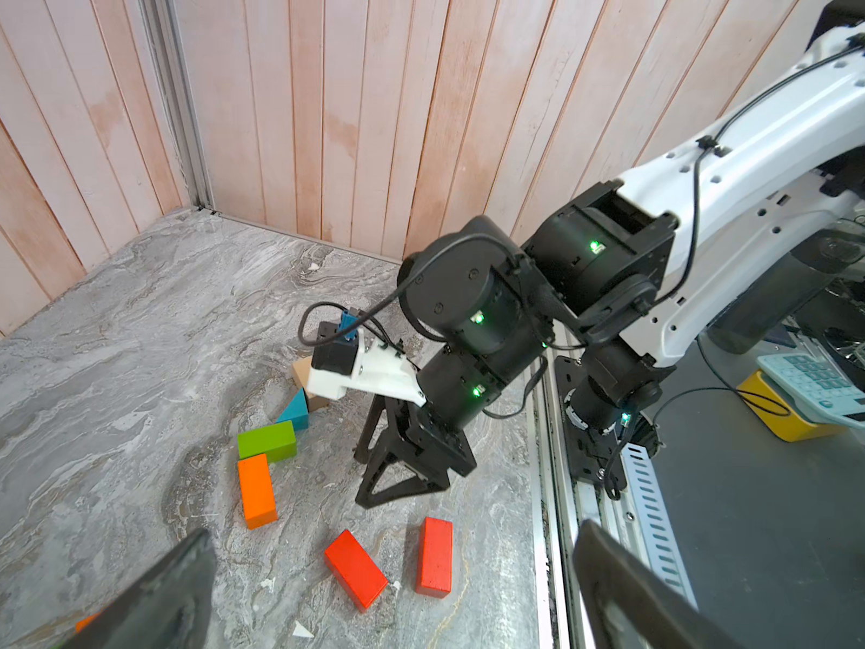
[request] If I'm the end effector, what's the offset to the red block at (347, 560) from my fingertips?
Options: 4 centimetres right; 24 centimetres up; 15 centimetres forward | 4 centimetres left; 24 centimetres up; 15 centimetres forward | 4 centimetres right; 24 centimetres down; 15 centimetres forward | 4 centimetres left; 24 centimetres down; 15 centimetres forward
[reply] 4 centimetres left; 24 centimetres down; 15 centimetres forward
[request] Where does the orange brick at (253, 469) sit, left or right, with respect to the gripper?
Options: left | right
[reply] left
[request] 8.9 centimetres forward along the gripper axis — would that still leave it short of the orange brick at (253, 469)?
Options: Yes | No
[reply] Yes
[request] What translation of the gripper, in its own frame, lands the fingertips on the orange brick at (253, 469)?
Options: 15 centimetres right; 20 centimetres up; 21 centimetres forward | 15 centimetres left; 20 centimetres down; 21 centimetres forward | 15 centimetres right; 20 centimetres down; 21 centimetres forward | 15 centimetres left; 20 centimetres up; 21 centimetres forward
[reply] 15 centimetres left; 20 centimetres down; 21 centimetres forward
